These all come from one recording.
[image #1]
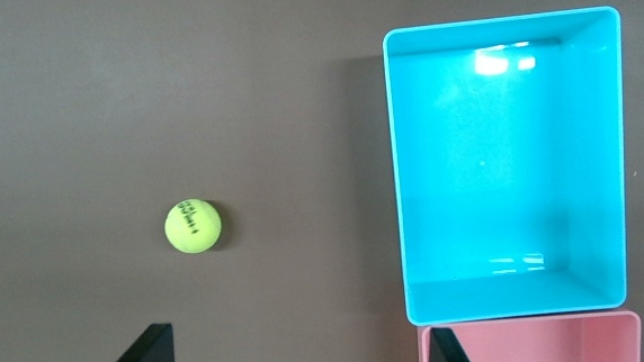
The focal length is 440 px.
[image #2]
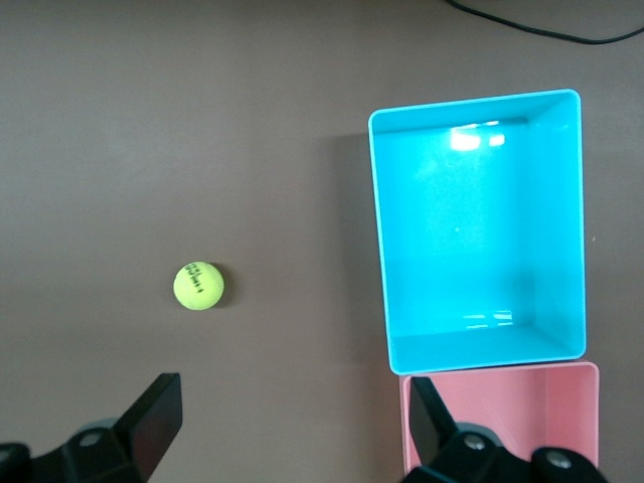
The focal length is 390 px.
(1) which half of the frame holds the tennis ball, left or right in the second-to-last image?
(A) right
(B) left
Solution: (B) left
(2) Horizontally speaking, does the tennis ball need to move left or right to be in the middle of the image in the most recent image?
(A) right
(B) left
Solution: (A) right
